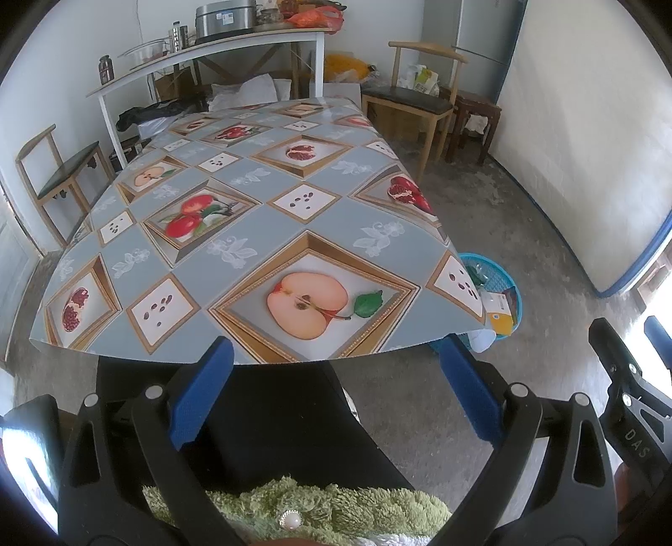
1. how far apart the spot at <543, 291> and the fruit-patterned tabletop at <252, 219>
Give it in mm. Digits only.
1143
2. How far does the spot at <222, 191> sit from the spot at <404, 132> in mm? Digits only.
1611
